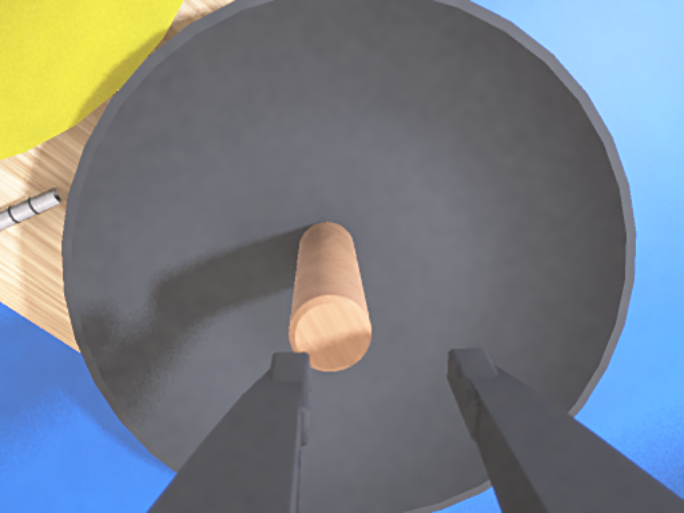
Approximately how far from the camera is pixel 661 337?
23.2cm

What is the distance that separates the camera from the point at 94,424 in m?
0.234

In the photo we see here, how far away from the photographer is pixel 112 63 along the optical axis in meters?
0.182

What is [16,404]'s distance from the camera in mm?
231

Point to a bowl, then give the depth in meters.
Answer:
[425, 202], 0.209 meters

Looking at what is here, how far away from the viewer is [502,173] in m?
0.201

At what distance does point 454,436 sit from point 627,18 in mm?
153

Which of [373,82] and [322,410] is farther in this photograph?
[322,410]

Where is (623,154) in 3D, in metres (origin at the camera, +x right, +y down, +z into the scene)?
(0.098, -0.036, 0.212)

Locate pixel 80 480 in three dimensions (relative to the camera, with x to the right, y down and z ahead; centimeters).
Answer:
(-10.3, 8.8, 24.1)

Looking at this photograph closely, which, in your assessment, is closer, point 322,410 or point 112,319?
point 112,319

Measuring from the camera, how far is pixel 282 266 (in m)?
0.214

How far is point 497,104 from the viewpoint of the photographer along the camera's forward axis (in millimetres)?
188

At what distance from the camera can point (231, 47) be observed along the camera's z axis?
0.173 metres

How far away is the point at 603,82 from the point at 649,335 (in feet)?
0.320

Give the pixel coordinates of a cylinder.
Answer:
(329, 301)

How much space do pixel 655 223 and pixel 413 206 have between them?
0.089 meters

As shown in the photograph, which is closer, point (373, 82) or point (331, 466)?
point (373, 82)

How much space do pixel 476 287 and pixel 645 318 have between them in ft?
0.225
